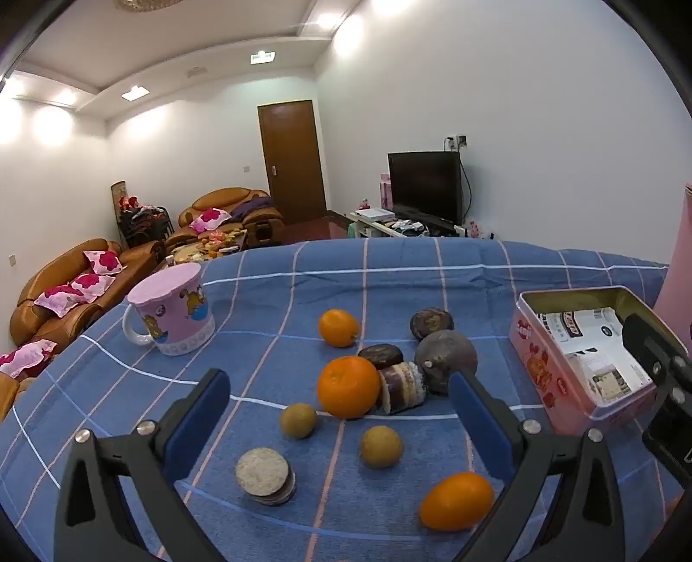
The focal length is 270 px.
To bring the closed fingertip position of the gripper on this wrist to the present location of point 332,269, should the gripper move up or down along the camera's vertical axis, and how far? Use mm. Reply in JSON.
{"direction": "up", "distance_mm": 67}

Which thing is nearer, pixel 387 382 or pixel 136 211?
pixel 387 382

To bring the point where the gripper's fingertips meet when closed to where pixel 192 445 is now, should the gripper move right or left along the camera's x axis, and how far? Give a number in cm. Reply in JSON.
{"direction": "left", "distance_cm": 4.8}

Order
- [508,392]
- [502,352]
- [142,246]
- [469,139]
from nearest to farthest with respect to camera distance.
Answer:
[508,392] < [502,352] < [469,139] < [142,246]

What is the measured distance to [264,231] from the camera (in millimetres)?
3107

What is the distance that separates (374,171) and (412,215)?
1045mm

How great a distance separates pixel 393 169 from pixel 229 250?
4.523 feet

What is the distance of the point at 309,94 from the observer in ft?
11.188

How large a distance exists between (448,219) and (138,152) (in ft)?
14.658

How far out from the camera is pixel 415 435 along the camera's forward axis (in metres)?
0.160

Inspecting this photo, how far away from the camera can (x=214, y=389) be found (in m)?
0.089

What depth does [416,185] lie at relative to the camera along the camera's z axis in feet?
5.486

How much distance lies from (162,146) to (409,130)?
144.43 inches

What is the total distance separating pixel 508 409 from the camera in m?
0.069

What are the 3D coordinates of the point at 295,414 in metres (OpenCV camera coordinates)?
(-0.029, 0.081, 0.167)

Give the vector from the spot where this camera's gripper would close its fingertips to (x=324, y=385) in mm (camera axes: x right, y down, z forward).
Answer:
(-9, 28, 48)

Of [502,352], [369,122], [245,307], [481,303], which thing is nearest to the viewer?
[502,352]

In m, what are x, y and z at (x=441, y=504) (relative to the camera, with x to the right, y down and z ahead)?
(0.051, 0.103, 0.093)

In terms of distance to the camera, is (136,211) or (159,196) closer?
(136,211)

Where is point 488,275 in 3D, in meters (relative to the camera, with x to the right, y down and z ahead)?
(0.174, -0.023, 0.272)

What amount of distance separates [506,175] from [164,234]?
4.036 m

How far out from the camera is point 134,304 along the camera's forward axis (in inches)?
8.90

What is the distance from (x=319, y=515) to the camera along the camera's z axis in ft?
0.378

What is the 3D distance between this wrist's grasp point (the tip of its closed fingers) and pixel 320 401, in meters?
0.065

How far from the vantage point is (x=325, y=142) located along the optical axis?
12.126 feet

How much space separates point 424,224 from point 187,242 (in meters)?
2.632

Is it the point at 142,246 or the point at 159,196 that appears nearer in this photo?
the point at 142,246
